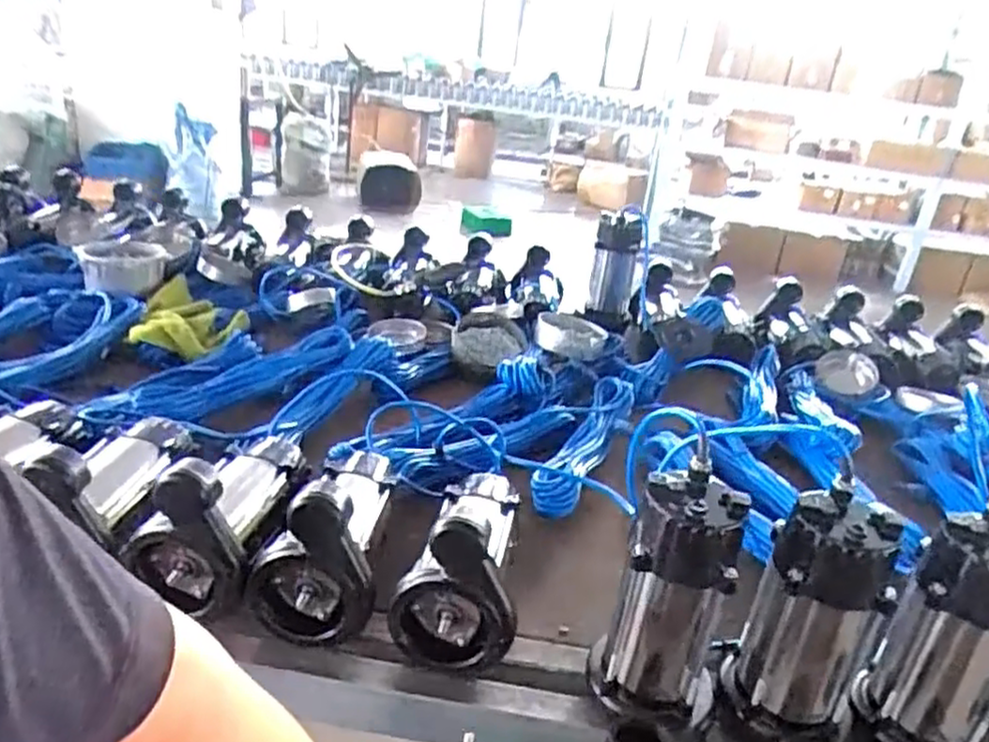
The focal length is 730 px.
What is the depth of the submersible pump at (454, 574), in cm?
78.8
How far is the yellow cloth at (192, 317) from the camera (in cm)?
134.9
